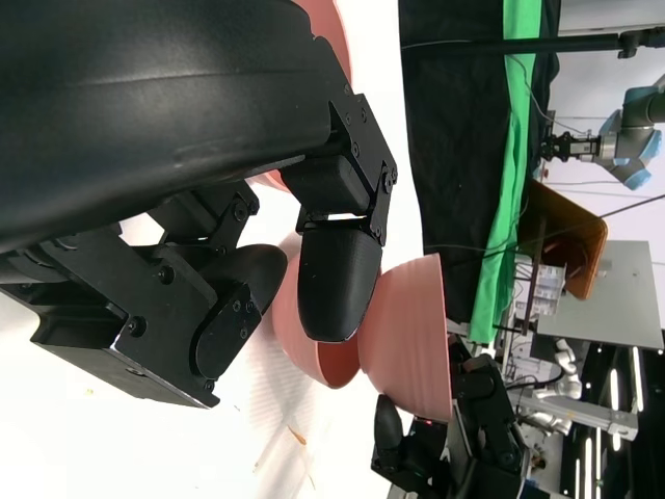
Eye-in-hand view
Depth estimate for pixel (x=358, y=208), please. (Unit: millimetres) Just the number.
119
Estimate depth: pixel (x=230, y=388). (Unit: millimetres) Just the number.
282
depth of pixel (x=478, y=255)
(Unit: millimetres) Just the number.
1005
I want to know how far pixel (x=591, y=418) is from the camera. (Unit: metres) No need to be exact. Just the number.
2.44
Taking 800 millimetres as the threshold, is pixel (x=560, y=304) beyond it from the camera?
Yes.
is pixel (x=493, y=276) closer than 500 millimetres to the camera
No.
